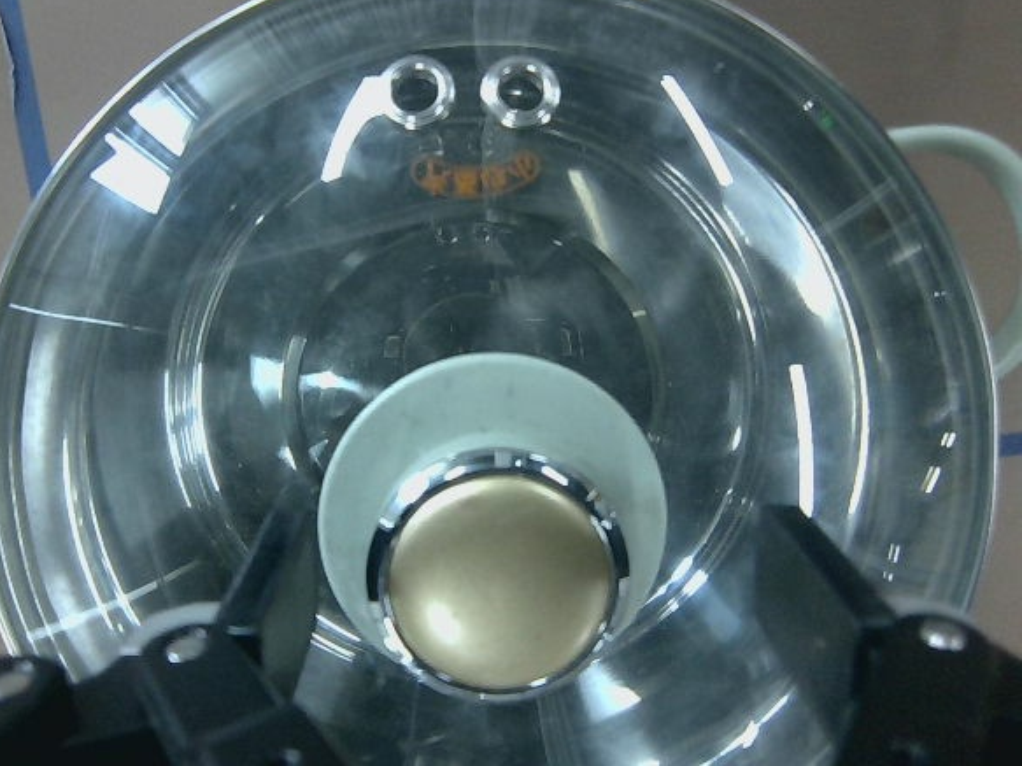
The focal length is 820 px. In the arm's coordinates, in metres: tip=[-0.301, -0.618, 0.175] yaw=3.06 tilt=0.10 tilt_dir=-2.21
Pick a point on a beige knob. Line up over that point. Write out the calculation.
Beige knob: pixel (498, 586)
Going straight down, the gripper lands at: (534, 541)
Gap right in the image ≈ -0.008 m
Gap up in the image ≈ 0.001 m
Image right, in the arm's axes = (cos(yaw), sin(yaw)) = (cos(3.06), sin(3.06)) = (-0.997, 0.082)
Image up, in the arm's axes = (-sin(yaw), cos(yaw)) = (-0.082, -0.997)
Move = gap right × image right + gap up × image up = -0.008 × (-0.997, 0.082) + 0.001 × (-0.082, -0.997) = (0.008, -0.002) m
Goal = tip + move = (-0.301, -0.618) + (0.008, -0.002) = (-0.293, -0.620) m
Distance to move = √(0.008² + (-0.002)²) = 0.008 m
Lined up to begin with (within 0.02 m)? 0.008 < 0.02, so yes
